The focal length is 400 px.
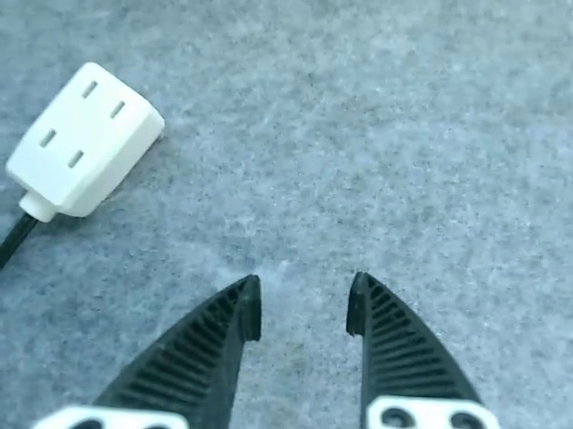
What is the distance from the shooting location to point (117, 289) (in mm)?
147

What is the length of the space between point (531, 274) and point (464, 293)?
0.03 meters

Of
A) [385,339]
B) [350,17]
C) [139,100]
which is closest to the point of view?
[385,339]

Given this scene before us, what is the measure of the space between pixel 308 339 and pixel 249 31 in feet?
0.41

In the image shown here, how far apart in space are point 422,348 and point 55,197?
121 mm

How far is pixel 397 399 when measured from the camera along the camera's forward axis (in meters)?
0.08

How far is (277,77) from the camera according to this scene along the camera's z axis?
0.16 m

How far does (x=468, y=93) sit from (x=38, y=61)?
17.1cm

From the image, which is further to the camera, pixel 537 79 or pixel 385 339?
pixel 537 79

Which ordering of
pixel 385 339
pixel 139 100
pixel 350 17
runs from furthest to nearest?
pixel 350 17 > pixel 139 100 > pixel 385 339

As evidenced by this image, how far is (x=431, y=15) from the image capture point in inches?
6.81

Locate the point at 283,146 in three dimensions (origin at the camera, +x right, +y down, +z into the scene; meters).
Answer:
(-0.005, -0.027, 0.158)

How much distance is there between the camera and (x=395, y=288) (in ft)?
0.50

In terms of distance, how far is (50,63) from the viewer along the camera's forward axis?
0.512ft

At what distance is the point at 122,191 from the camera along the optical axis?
15.3 cm

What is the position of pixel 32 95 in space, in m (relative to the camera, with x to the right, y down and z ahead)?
(-0.100, -0.046, 0.153)

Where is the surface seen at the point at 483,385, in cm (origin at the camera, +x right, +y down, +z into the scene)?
(6.7, 6.2, 14.6)

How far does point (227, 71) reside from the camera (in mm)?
163

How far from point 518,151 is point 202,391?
0.15 m

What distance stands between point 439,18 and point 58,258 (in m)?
0.18

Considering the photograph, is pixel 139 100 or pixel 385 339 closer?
pixel 385 339

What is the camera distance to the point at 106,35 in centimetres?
16.1

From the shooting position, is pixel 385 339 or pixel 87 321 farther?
pixel 87 321
